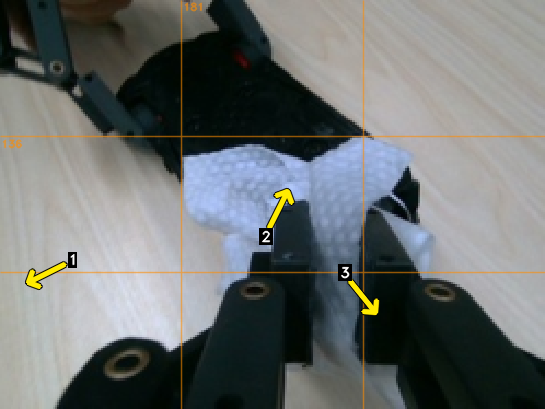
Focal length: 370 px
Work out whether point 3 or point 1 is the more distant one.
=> point 1
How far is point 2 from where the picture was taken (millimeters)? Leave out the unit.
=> 97
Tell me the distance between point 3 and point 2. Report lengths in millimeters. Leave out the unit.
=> 40
